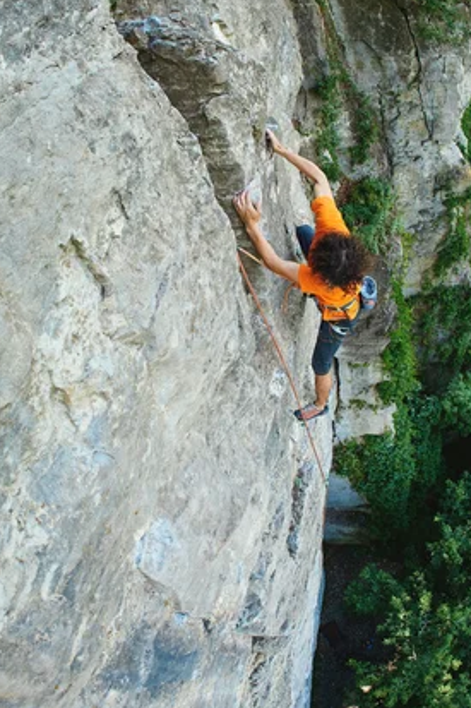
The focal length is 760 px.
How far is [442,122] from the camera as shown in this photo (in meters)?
11.4

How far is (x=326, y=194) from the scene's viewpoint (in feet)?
21.3

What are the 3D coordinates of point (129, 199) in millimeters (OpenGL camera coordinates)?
(-654, 949, -4681)

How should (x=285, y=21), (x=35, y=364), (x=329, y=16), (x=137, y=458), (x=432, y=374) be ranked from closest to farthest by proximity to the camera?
(x=35, y=364)
(x=137, y=458)
(x=285, y=21)
(x=329, y=16)
(x=432, y=374)

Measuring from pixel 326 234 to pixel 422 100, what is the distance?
6161 millimetres

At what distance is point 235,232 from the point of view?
20.4ft

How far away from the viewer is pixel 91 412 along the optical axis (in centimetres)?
453

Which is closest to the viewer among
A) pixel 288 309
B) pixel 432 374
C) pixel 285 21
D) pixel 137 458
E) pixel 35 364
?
pixel 35 364

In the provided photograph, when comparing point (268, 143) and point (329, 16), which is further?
point (329, 16)

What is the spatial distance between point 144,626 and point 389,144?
8.29 metres

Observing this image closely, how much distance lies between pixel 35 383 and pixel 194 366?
1436 millimetres

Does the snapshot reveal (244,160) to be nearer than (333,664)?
Yes

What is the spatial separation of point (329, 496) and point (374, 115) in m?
6.00

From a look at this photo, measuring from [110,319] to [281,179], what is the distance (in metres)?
3.09

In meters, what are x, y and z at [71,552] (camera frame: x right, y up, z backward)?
(-0.96, -1.16, -4.46)

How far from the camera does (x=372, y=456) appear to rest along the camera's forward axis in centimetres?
1217

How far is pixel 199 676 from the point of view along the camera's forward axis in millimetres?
6422

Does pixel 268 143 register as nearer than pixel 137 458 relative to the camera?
No

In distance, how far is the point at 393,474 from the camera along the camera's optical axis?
12.3 metres

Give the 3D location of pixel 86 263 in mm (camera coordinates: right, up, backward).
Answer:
(-875, 533, -4463)

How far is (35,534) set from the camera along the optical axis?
4262 millimetres

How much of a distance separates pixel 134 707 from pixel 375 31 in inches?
362

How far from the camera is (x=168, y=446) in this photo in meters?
5.38
